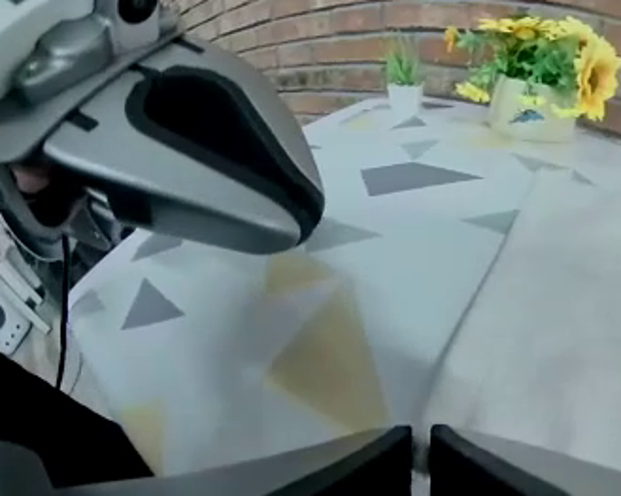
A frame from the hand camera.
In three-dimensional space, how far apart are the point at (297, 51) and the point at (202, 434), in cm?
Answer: approximately 72.5 cm
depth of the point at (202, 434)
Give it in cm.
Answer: approximately 13.2 cm
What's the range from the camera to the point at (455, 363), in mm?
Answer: approximately 117 mm
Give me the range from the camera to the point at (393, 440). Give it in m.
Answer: approximately 0.085 m
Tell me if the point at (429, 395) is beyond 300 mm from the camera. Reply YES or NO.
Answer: NO
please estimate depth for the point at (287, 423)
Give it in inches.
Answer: approximately 4.8 in
